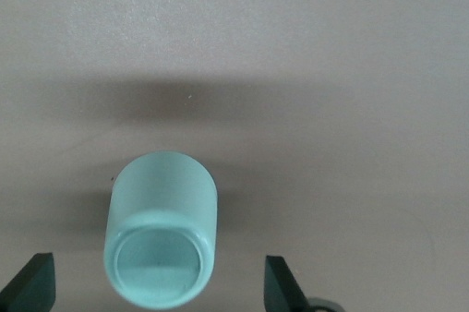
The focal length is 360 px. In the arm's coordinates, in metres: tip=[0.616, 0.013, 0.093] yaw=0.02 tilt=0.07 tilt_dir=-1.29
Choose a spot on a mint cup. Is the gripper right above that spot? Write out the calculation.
Mint cup: at (162, 211)
Going straight down, the gripper lands at: (164, 248)
Gap right in the image ≈ -0.001 m
Gap up in the image ≈ 0.017 m
Image right, in the arm's axes = (cos(yaw), sin(yaw)) = (cos(0.02), sin(0.02)) = (1.000, 0.020)
Image up, in the arm's axes = (-sin(yaw), cos(yaw)) = (-0.020, 1.000)
Move = gap right × image right + gap up × image up = -0.001 × (1.000, 0.020) + 0.017 × (-0.020, 1.000) = (-0.001, 0.017) m
Goal = tip + move = (0.616, 0.013) + (-0.001, 0.017) = (0.615, 0.030) m
Distance to move = √((-0.001)² + 0.017²) = 0.017 m
Lined up (within 0.02 m)? 0.017 < 0.02, so yes
